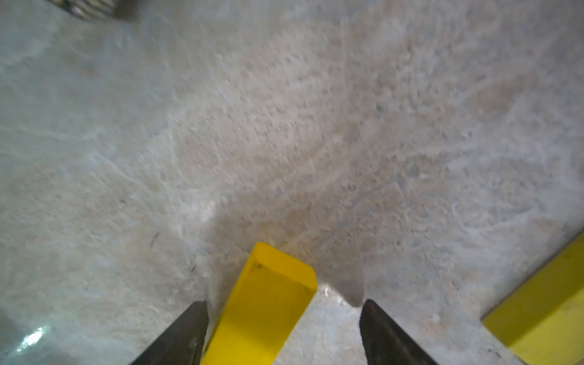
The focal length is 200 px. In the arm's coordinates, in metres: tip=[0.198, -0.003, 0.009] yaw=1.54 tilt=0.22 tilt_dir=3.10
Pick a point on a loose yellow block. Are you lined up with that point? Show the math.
Loose yellow block: pixel (265, 309)
Going straight down, the gripper lands at: (283, 306)
Gap right in the image: about -0.007 m
Gap up in the image: about 0.010 m
Image right, in the arm's axes = (cos(yaw), sin(yaw)) = (cos(1.54), sin(1.54)) = (0.031, 1.000)
Image up, in the arm's axes = (-sin(yaw), cos(yaw)) = (-1.000, 0.031)
Move = gap right * image right + gap up * image up = -0.007 * (0.031, 1.000) + 0.010 * (-1.000, 0.031) = (-0.010, -0.007) m
Goal = tip + move = (0.198, -0.003) + (-0.010, -0.007) = (0.188, -0.010) m
Length of the move = sqrt((-0.010)^2 + (-0.007)^2) = 0.012 m
Lined up (within 0.02 m)? 0.012 < 0.02, so yes
